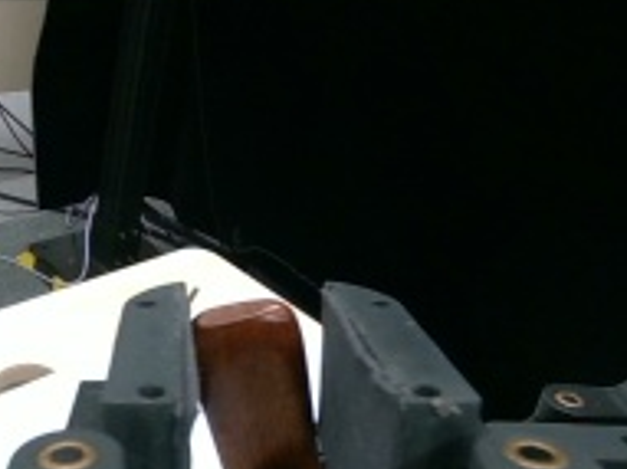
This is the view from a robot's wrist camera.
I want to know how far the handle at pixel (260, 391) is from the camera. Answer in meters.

0.11 m

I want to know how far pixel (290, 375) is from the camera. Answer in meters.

0.11 m

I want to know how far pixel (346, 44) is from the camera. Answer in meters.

1.29 m

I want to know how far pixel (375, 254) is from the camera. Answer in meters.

1.35 m

